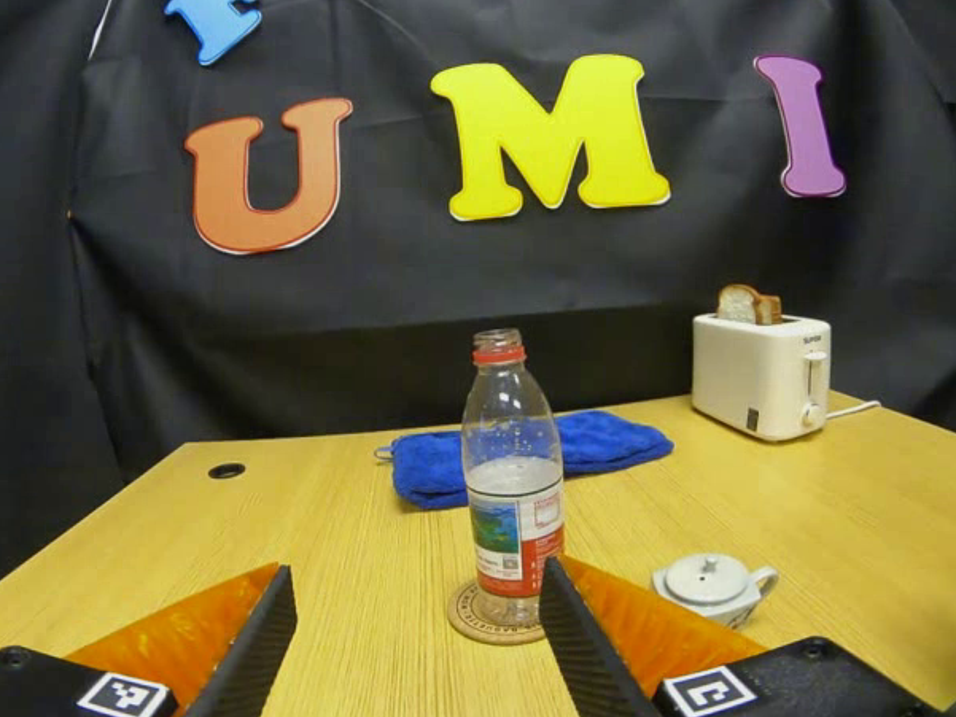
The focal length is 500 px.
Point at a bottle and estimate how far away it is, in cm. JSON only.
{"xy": [509, 422], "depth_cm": 27.2}
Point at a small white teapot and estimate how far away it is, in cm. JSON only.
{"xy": [707, 581], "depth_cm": 21.6}
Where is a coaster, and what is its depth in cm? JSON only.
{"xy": [466, 620], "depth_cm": 29.6}
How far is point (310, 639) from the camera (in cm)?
28.7
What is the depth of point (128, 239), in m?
0.704
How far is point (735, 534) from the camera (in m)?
0.348
